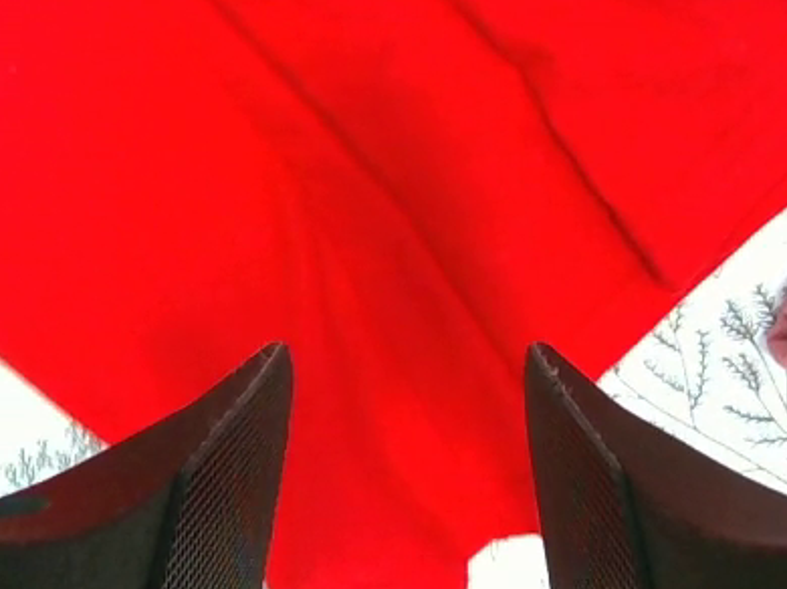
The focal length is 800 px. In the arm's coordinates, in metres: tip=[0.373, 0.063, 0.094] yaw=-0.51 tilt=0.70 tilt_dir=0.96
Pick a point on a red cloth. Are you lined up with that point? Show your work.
Red cloth: pixel (404, 71)
Where the gripper would land, going straight down: (385, 274)
Gap right in the image ≈ 0.005 m
Gap up in the image ≈ 0.057 m
Image right, in the arm's axes = (cos(yaw), sin(yaw)) = (cos(-0.51), sin(-0.51)) = (0.873, -0.488)
Image up, in the arm's axes = (-sin(yaw), cos(yaw)) = (0.488, 0.873)
Move = gap right × image right + gap up × image up = 0.005 × (0.873, -0.488) + 0.057 × (0.488, 0.873) = (0.032, 0.047) m
Goal = tip + move = (0.373, 0.063) + (0.032, 0.047) = (0.405, 0.110) m
Distance to move = √(0.032² + 0.047²) = 0.057 m
Lined up (within 0.02 m)? 0.057 ≥ 0.02, so no
